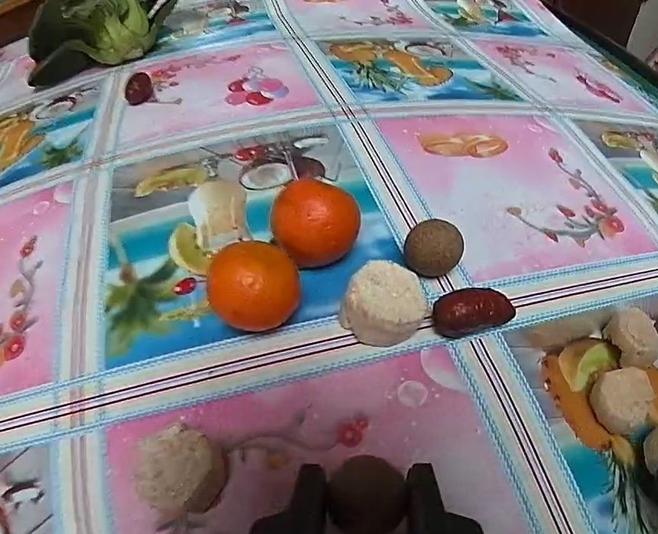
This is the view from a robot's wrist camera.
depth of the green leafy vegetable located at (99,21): 30.6 centimeters
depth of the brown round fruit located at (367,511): 9.9 centimeters
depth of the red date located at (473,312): 15.8 centimeters
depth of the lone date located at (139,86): 28.2 centimeters
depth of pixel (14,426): 13.7 centimeters
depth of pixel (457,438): 13.8 centimeters
